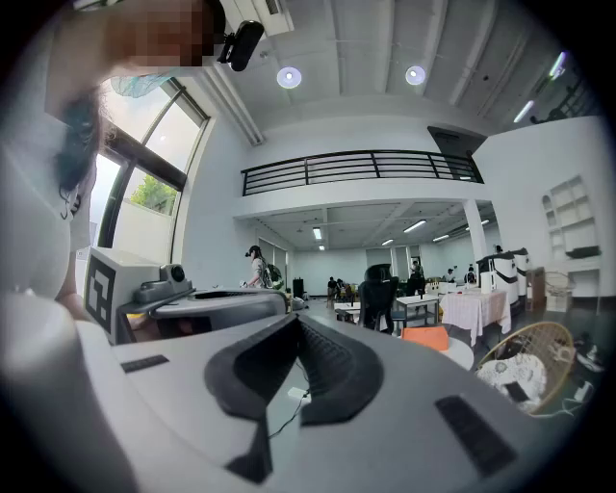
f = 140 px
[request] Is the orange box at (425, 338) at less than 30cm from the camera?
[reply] no
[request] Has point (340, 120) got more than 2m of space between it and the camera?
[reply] yes
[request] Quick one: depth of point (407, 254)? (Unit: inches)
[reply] 200.3
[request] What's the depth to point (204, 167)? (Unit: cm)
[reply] 205.3
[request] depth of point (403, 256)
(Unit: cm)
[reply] 515.4
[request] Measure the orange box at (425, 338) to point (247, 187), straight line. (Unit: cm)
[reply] 383.4
